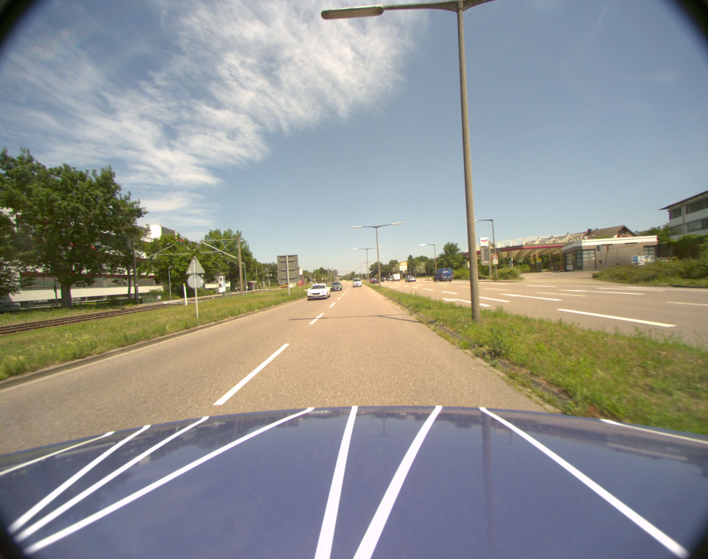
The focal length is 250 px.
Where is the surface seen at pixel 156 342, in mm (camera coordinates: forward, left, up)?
(7293, 5827, -1774)

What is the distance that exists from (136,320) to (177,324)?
4251mm

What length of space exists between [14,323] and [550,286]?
3852 cm

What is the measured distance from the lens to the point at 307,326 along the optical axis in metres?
9.71

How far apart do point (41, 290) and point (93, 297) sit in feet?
21.9

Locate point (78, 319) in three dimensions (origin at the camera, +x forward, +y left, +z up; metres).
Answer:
(16.65, 18.56, -2.51)

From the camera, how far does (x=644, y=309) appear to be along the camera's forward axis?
28.9ft

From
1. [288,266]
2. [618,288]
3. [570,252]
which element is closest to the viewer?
[618,288]

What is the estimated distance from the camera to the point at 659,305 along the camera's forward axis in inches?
365

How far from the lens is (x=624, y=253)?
117 ft

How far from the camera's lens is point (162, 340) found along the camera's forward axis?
759 cm

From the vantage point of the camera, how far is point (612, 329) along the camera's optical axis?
21.5 ft

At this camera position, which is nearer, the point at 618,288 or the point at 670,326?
the point at 670,326

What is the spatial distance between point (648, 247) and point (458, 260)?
3215 cm

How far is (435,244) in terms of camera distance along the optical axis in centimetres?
6090

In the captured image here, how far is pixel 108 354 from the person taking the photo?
19.5 ft

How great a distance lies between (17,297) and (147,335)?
36183 millimetres

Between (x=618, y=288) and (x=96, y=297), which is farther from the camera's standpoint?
(x=96, y=297)

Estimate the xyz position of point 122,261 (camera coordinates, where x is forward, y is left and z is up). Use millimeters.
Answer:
(28769, 26911, 2386)

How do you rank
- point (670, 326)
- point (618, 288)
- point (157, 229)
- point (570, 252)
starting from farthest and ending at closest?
point (157, 229) → point (570, 252) → point (618, 288) → point (670, 326)

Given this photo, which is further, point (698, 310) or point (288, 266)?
point (288, 266)

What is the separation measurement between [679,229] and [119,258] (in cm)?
10325

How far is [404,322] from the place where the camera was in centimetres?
929
